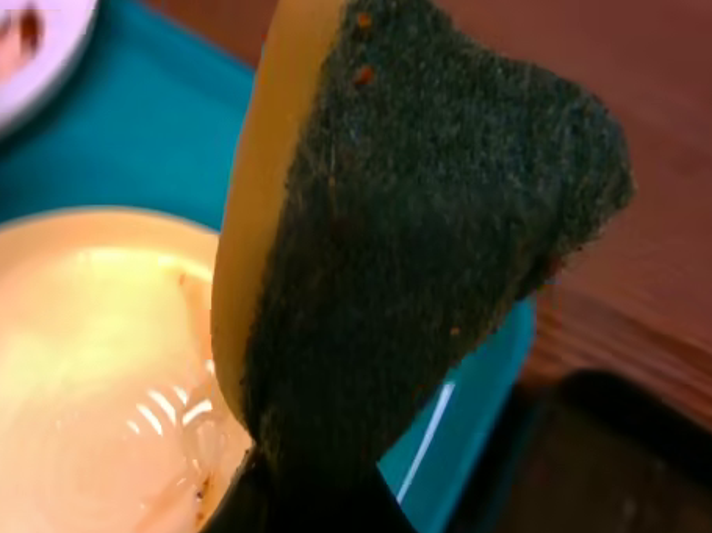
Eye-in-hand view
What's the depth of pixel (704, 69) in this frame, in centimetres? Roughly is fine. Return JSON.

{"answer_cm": 30}

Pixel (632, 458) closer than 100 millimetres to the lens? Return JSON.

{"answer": false}

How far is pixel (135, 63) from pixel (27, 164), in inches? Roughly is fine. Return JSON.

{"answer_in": 3}

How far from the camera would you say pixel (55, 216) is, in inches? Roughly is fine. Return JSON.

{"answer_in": 8}

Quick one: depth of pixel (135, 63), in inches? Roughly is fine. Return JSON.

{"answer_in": 9}

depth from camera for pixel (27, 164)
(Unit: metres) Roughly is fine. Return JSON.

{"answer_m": 0.21}

